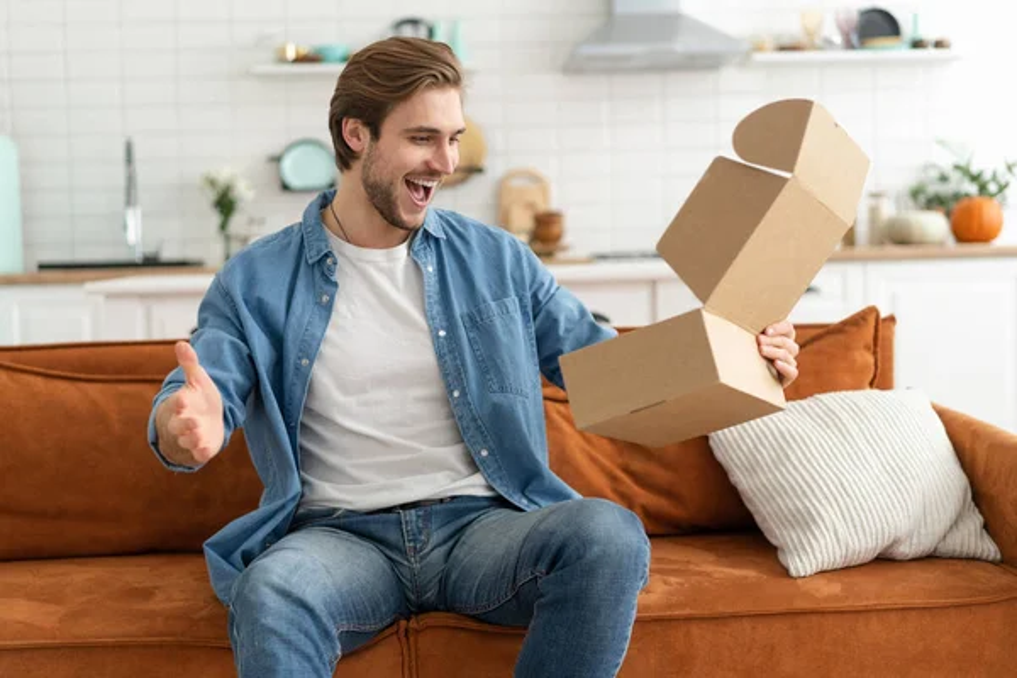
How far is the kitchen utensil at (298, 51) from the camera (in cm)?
512.1
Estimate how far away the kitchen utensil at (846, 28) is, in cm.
516.8
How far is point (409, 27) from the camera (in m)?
5.211
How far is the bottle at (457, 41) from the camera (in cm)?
521.1
